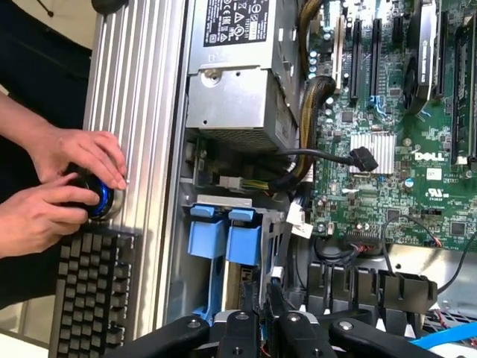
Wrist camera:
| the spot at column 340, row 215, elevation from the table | 0.017 m |
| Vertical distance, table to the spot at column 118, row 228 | 0.000 m |
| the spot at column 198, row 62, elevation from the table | 0.168 m |
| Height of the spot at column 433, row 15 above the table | 0.087 m |
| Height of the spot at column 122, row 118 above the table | 0.000 m |
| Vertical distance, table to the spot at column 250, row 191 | 0.084 m |
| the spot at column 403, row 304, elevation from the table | 0.091 m |
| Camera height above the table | 0.365 m |
